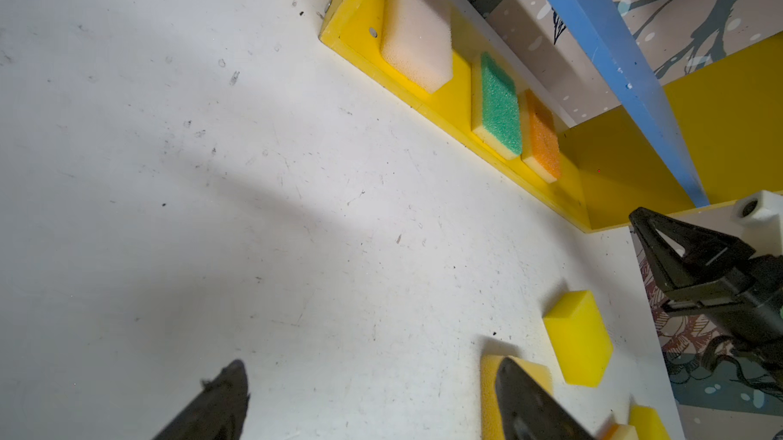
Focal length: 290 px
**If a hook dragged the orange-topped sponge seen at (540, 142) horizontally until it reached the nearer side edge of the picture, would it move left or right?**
Right

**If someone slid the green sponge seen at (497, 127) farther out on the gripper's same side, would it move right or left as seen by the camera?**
Right

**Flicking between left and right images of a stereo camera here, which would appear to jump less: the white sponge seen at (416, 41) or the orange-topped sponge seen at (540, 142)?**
The orange-topped sponge

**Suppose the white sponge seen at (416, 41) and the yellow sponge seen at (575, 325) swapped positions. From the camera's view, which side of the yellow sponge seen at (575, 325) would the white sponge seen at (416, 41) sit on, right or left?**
Right

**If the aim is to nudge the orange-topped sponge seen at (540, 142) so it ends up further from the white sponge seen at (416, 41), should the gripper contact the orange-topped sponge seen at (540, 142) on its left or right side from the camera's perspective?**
Left

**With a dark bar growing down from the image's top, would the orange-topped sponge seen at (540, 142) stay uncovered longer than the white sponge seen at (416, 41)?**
Yes

